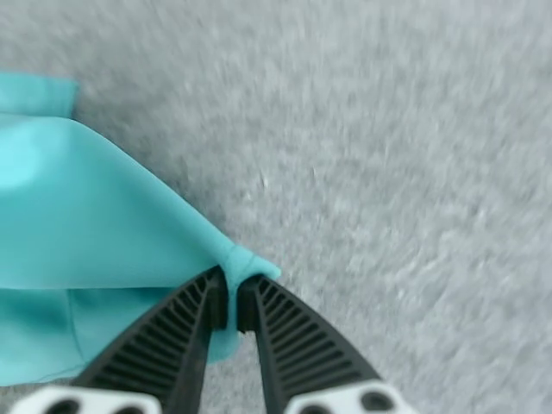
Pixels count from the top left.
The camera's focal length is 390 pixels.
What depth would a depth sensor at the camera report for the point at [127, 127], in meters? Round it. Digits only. 0.26
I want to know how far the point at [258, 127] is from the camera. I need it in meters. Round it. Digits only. 0.25
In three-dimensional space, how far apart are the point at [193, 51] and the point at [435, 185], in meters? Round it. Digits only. 0.18
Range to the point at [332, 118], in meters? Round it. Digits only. 0.25
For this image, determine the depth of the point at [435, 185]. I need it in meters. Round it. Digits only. 0.23
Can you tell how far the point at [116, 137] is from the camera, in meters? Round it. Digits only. 0.26
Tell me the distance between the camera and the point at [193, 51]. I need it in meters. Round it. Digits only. 0.28
